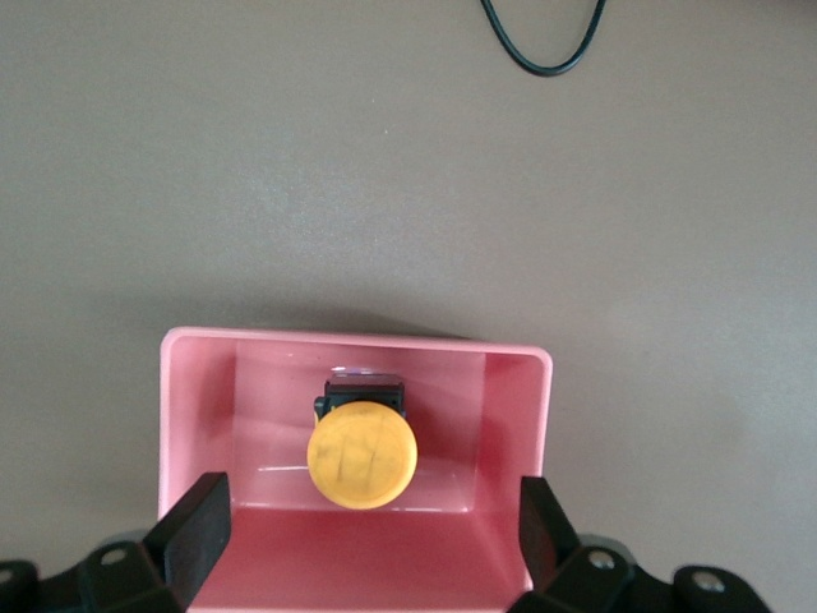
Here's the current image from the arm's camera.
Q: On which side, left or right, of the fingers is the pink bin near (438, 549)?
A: right
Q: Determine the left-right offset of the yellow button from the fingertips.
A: left 0.6 centimeters
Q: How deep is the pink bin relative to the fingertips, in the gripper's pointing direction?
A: 6.1 centimeters
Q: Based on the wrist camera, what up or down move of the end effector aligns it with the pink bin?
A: down 6.2 centimeters
